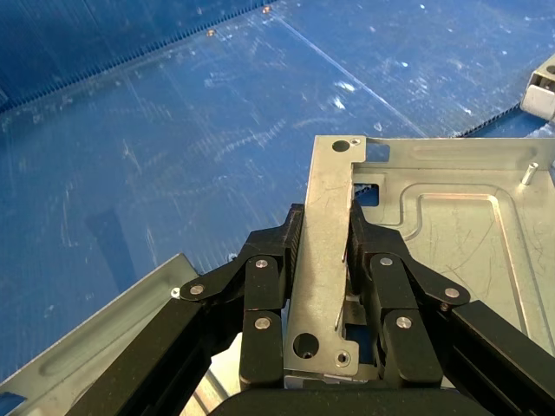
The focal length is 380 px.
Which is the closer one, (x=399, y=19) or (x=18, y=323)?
(x=18, y=323)

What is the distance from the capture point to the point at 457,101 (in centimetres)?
21.6

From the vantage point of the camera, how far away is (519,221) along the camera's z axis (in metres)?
0.165

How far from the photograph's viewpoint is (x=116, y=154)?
0.789 ft

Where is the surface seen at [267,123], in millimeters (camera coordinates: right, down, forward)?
(-6, -52, 232)

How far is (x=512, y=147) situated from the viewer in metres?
0.174

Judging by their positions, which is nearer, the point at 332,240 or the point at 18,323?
the point at 332,240

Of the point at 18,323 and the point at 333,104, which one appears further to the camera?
the point at 333,104

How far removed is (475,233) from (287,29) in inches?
8.52

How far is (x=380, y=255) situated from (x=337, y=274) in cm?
2.2

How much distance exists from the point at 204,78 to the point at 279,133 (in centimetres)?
8.8

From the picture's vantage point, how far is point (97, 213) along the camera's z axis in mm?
214

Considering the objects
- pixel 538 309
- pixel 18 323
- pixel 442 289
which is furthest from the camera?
pixel 18 323

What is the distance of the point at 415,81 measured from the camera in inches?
9.16

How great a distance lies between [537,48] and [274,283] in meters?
0.244

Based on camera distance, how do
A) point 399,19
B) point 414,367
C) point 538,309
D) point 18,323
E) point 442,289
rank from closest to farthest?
point 414,367
point 442,289
point 538,309
point 18,323
point 399,19

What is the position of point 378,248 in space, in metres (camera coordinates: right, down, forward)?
(0.035, 0.014, 0.127)

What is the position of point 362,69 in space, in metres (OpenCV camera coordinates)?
(0.057, -0.092, 0.249)

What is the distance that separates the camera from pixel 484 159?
0.180m

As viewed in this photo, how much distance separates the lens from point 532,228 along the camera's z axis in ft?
0.529

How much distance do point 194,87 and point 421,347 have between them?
0.237m

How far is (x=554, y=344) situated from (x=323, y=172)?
0.367ft

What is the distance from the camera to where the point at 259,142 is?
0.223 meters
